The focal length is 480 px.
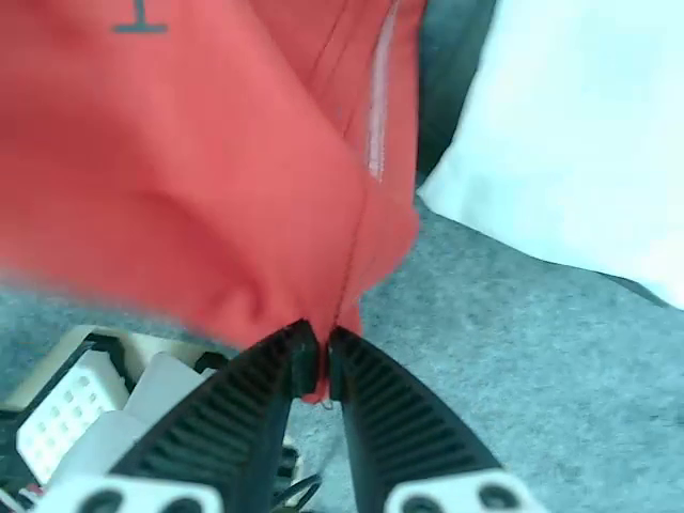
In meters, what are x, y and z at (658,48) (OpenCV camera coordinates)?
(0.098, -0.066, 0.153)

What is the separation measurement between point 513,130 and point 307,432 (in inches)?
7.12

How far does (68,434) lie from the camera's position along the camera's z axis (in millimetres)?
224

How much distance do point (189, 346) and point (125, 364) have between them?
3.4 cm

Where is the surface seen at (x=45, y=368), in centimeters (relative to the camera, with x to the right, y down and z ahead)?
(-14.9, 5.4, 23.6)

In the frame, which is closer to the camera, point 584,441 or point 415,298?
point 415,298

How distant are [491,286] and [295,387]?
0.457 feet

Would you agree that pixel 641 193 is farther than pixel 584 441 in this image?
No

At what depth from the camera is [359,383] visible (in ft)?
0.357

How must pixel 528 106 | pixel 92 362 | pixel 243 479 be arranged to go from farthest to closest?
1. pixel 92 362
2. pixel 528 106
3. pixel 243 479

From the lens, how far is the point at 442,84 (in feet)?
0.589

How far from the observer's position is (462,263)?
228 mm

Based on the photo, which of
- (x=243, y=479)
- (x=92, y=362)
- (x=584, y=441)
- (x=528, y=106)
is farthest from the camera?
(x=584, y=441)

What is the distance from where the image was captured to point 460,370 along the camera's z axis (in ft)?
0.813

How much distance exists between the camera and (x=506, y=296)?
235 millimetres

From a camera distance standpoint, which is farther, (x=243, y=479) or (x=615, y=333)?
(x=615, y=333)

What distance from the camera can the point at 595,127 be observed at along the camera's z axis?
0.162 metres

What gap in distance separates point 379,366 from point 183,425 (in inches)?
1.79

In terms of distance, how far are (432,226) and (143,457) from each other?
0.537ft

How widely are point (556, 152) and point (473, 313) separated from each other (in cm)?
9.6

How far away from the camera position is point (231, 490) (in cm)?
7.8

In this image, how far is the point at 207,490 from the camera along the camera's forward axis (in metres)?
0.074

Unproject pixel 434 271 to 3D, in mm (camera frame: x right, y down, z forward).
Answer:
(39, 7, 228)
